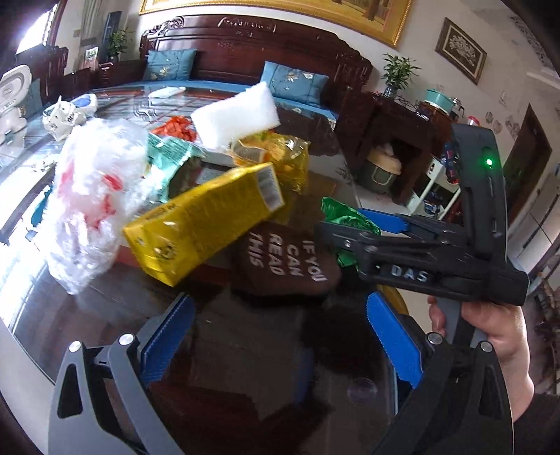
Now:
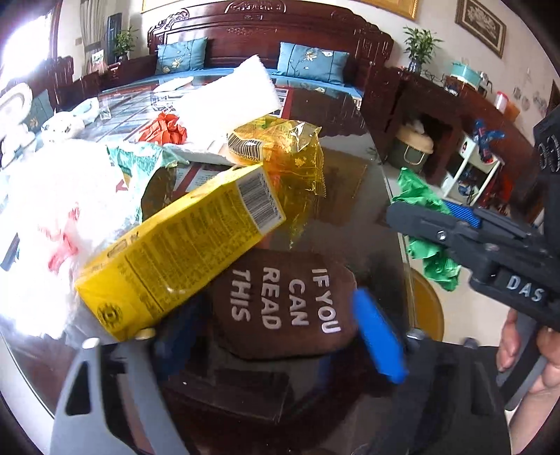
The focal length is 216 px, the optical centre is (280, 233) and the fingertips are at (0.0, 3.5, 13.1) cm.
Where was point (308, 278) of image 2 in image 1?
[300, 246]
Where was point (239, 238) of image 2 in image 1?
[255, 211]
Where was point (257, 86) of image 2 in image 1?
[265, 107]
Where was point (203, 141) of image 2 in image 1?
[211, 145]
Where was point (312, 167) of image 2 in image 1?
[299, 172]
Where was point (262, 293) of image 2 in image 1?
[269, 251]
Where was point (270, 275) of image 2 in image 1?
[275, 239]
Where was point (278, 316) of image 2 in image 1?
[281, 268]
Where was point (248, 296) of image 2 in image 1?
[261, 251]
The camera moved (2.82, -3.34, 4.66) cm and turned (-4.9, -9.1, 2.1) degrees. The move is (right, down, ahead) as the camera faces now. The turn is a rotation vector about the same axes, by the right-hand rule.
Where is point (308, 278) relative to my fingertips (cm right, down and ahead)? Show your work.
Match in image 1: (300, 246)
Lens distortion: small
Without the rotation = (300, 246) rotated by (4.9, 9.1, -2.1) degrees = (336, 226)
Disparity in y = 226 − 278 = -52 px
Pixels from centre = 226 − 233 = -7 px
Depth = (focal length × move down − pixels from centre × move ahead) ÷ disparity = (216 × (-3.34) − (-7) × 4.66) ÷ (-52) = (-721.44 − (-32.62)) ÷ (-52) = -688.82 ÷ (-52) = 13.2 cm
Right of the camera = (x − centre x) × depth ÷ focal length = (308 − 280) × 13.2 ÷ 216 = 1.7 cm
Down from the camera = (y − centre y) × depth ÷ focal length = (278 − 233) × 13.2 ÷ 216 = 2.8 cm
From the fingertips = (right, down, depth) − fingertips = (1.7, 2.8, 13.2) − (0.0, 3.5, 13.1) = (1.7, -0.7, 0.1) cm
Would closing now pinch that exact spot? yes
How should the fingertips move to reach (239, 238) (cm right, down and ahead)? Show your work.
Match in image 1: (255, 211)
Lens distortion: small
Without the rotation = (255, 211) rotated by (4.9, 9.1, -2.1) degrees = (288, 193)
Disparity in x = 288 − 239 = 49 px
Pixels from centre = 288 − 280 = 8 px
Depth = (focal length × move right − pixels from centre × move ahead) ÷ disparity = (216 × 2.82 − 8 × 4.66) ÷ 49 = (609.12 − 37.28) ÷ 49 = 571.84 ÷ 49 = 11.7 cm
Right of the camera = (x − centre x) × depth ÷ focal length = (239 − 280) × 11.7 ÷ 216 = -2.2 cm
Down from the camera = (y − centre y) × depth ÷ focal length = (238 − 233) × 11.7 ÷ 216 = 0.3 cm
From the fingertips = (right, down, depth) − fingertips = (-2.2, 0.3, 11.7) − (0.0, 3.5, 13.1) = (-2.2, -3.2, -1.4) cm
Would closing now pinch that exact spot? no
